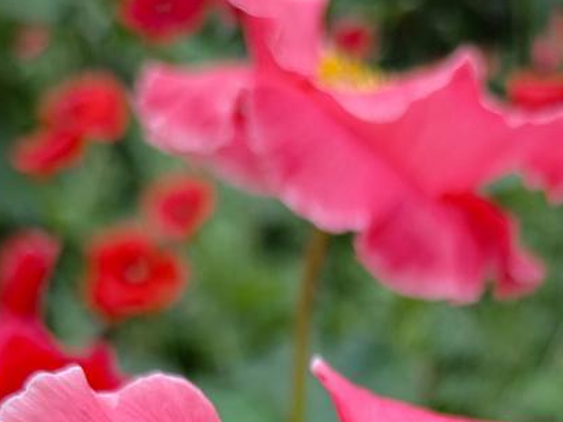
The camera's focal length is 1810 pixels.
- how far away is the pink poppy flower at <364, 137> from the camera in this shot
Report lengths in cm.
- The pink poppy flower at <364, 137> sits about 24 cm away.
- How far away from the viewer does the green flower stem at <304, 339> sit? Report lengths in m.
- It's 0.26 m away.
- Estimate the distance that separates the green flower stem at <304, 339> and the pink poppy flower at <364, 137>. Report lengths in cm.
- That's roughly 3 cm.
